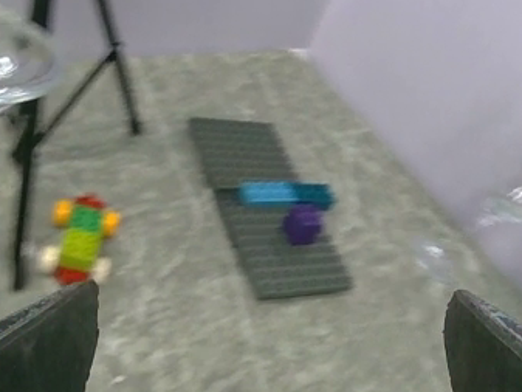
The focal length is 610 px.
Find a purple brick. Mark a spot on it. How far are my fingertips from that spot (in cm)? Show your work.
Where the fingertips would meet: pixel (269, 299), depth: about 14.9 cm
Purple brick: pixel (304, 219), depth: about 70.4 cm
Ahead = object depth - fingertip depth = 70.4 - 14.9 = 55.5 cm
Right of the fingertips: about 1.8 cm
Down from the fingertips: about -2.7 cm
Total distance = sqrt(ahead^2 + right^2 + down^2) = sqrt(55.5^2 + 1.8^2 + (-2.7)^2) = 55.6 cm
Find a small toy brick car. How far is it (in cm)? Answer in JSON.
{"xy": [87, 222], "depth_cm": 58.5}
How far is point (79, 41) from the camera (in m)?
0.81
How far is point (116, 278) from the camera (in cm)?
61.4
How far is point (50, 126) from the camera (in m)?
0.64
